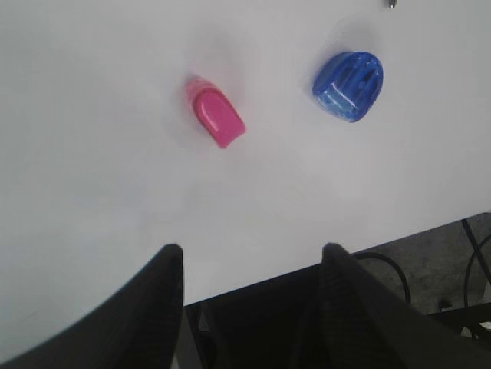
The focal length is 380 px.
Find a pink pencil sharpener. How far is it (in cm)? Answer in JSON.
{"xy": [213, 109], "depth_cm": 19.3}
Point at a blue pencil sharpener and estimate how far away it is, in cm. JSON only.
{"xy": [347, 88], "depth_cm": 23.1}
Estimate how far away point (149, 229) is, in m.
0.242
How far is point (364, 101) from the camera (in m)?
0.235
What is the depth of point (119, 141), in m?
0.220
